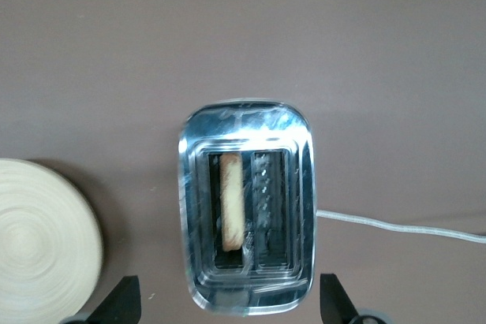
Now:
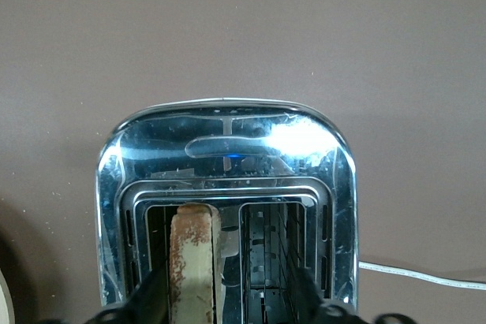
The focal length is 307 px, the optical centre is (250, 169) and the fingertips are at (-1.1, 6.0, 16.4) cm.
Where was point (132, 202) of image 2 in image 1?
[199, 151]
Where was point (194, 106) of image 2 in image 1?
[228, 103]
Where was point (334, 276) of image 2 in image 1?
[302, 190]
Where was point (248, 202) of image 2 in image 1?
[256, 151]
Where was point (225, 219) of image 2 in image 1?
[245, 160]
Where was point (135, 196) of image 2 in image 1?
[200, 149]
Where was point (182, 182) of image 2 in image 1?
[224, 140]
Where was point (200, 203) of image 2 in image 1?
[233, 152]
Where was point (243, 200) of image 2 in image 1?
[254, 150]
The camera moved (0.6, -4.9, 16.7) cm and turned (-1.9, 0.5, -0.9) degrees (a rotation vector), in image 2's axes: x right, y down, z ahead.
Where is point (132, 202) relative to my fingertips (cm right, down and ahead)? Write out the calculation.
Same point in image 1: (199, 151)
Lens distortion: small
Corrected for the turn = (199, 151) rotated by (1.9, -0.5, 0.9) degrees = (196, 140)
Disparity in x = 196 - 132 = 64 px
Pixels from centre = 196 - 250 = -54 px
Depth = (focal length · move right - pixels from centre · move ahead) / disparity = (307 · 0.6 - (-54) · 16.7) / 64 = (184.2 - (-901.8)) / 64 = 1086 / 64 = 17.0 cm
Right of the camera = (x - centre x) · depth / focal length = (132 - 250) · 17.0 / 307 = -6.5 cm
Down from the camera = (y - centre y) · depth / focal length = (202 - 169) · 17.0 / 307 = 1.8 cm
Offset = (right, down, depth) - fingertips = (-6.5, 1.8, 17.0) - (-1.1, 6.0, 16.4) = (-5.4, -4.2, 0.6) cm
If I closed now, would that point be between the fingertips? no
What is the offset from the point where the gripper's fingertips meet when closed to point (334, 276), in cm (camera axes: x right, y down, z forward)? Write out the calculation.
Same point in image 1: (302, 190)
Lens distortion: small
Corrected for the turn = (302, 190) rotated by (1.9, -0.5, 0.9) degrees = (299, 181)
Disparity in y = 181 - 276 = -95 px
Pixels from centre = 181 - 169 = 12 px
Depth = (focal length · move down - pixels from centre · move ahead) / disparity = (307 · (-4.9) - 12 · 16.7) / (-95) = (-1504.3 - 200.4) / (-95) = -1704.7 / (-95) = 17.9 cm
Right of the camera = (x - centre x) · depth / focal length = (334 - 250) · 17.9 / 307 = 4.9 cm
Down from the camera = (y - centre y) · depth / focal length = (276 - 169) · 17.9 / 307 = 6.2 cm
Offset = (right, down, depth) - fingertips = (4.9, 6.2, 17.9) - (-1.1, 6.0, 16.4) = (6.0, 0.2, 1.5) cm
If I closed now, would that point be between the fingertips? no
